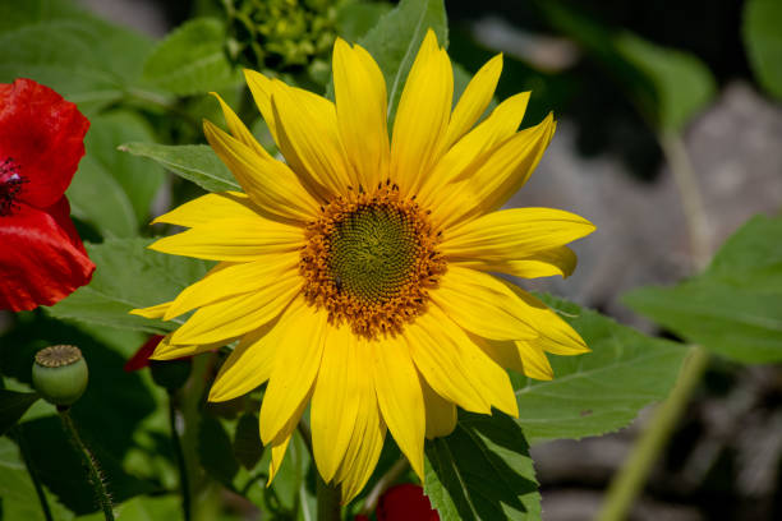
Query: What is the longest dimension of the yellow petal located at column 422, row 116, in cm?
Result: 5.1
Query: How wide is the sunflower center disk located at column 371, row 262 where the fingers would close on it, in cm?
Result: 4.9
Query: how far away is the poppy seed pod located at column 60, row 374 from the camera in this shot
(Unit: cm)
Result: 37.4
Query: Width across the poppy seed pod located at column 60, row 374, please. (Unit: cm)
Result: 1.8
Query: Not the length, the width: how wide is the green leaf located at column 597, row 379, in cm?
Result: 6.6
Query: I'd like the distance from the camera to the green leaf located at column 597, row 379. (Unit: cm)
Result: 46.2
